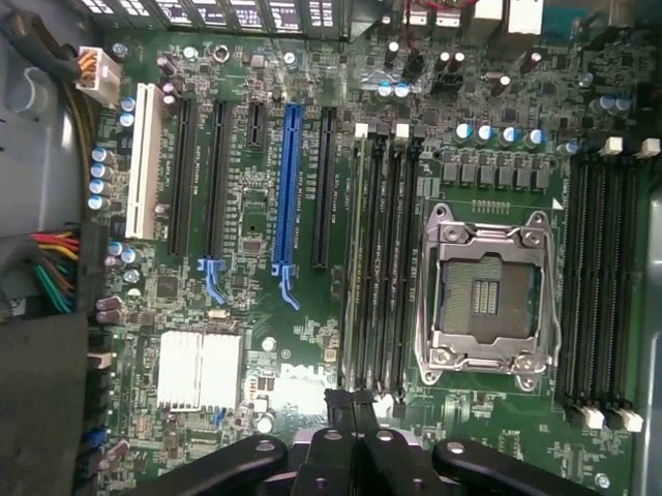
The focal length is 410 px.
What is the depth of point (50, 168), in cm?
21.2
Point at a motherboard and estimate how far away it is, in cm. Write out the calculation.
Location: (403, 219)
Edges: (106, 260), (642, 261)
Apparent size = √((642 − 106)² + (261 − 260)²) = 536 px
True size ≈ 30.3 cm
Depth = focal length × true size ÷ apparent size = 410 × 30.3 ÷ 536 = 23.2 cm
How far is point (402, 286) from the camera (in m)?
0.231
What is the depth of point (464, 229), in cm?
23.1
